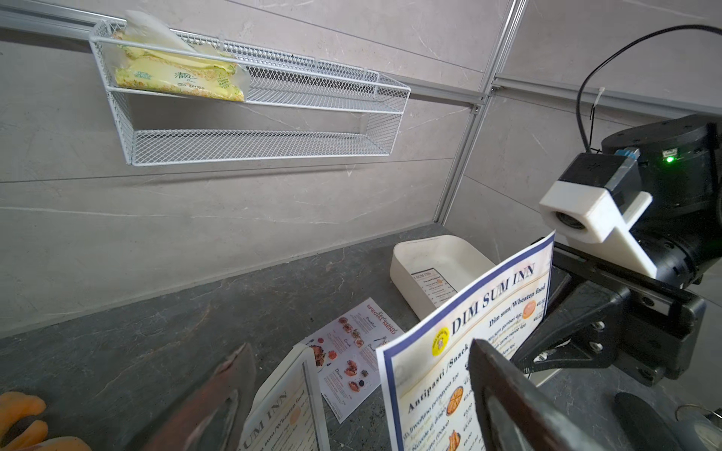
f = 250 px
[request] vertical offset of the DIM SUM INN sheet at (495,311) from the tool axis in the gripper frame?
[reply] 3.2 centimeters down.
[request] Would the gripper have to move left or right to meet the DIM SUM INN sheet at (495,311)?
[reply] Right.
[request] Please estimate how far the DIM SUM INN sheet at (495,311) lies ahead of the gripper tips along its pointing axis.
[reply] ~5.3 centimeters.
